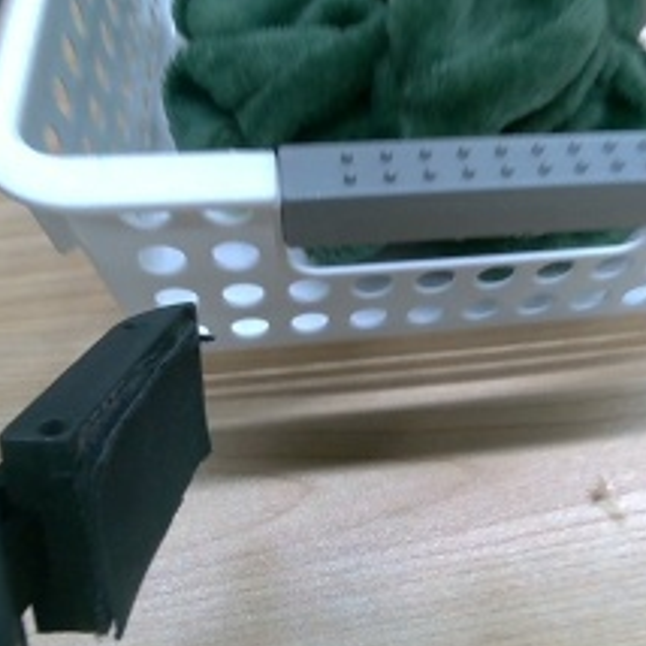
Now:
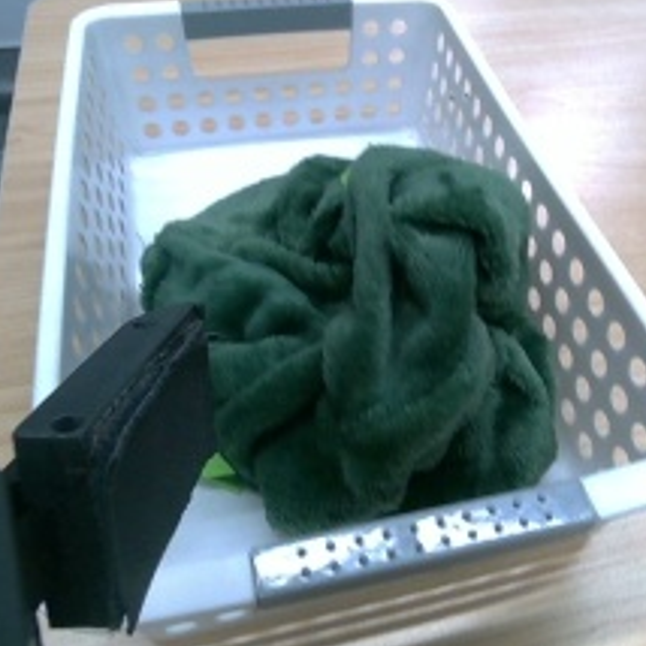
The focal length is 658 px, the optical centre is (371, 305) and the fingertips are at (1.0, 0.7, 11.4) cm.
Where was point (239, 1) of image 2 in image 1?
out of view
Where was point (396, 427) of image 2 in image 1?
[480, 73]
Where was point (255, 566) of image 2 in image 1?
[281, 163]
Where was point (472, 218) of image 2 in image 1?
out of view
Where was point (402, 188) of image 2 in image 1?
out of view
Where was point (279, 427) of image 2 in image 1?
[325, 116]
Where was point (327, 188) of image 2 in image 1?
out of view
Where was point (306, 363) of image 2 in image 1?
[365, 33]
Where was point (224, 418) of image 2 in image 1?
[259, 105]
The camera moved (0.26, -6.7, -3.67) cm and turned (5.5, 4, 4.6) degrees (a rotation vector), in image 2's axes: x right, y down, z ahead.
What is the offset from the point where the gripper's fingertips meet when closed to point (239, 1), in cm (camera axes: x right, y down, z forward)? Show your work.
Match in image 1: out of view, so can't triangulate
Depth by eye ≈ 30.2 cm
Right of the camera ≈ -6.1 cm
Down from the camera ≈ -14.1 cm
From the fingertips = (right, down, depth) - fingertips = (-6.1, -14.1, 30.2) - (1.0, 0.7, 11.4) = (-7.1, -14.8, 18.8) cm
Between the fingers? no
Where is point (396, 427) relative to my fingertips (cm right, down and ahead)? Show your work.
Match in image 1: (480, 73)
Lens distortion: small
Without the rotation = (480, 73) rotated by (-5.5, -4, -4.6) degrees = (415, 138)
Disparity in y = 138 - 427 = -289 px
Pixels from centre = 138 - 305 = -167 px
Depth = (focal length · move down - pixels from centre · move ahead) / disparity = (658 · (-6.7) - (-167) · (-3.67)) / (-289) = (-4408.6 - 612.89) / (-289) = -5021.49 / (-289) = 17.4 cm
Right of the camera = (x - centre x) · depth / focal length = (396 - 371) · 17.4 / 658 = 0.7 cm
Down from the camera = (y - centre y) · depth / focal length = (427 - 305) · 17.4 / 658 = 3.2 cm
From the fingertips = (right, down, depth) - fingertips = (0.7, 3.2, 17.4) - (1.0, 0.7, 11.4) = (-0.3, 2.5, 6.0) cm
Between the fingers? no
